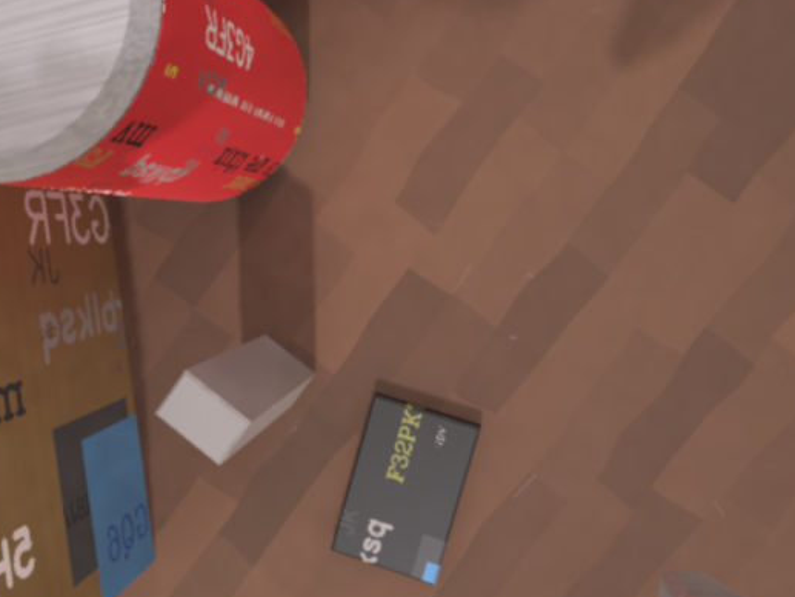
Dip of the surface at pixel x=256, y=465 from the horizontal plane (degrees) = 0
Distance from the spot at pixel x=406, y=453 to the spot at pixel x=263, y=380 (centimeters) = 5.5
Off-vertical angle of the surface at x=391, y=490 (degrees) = 90
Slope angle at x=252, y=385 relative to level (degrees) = 90
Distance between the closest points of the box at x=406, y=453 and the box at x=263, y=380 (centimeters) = 2.0
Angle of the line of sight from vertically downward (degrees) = 8
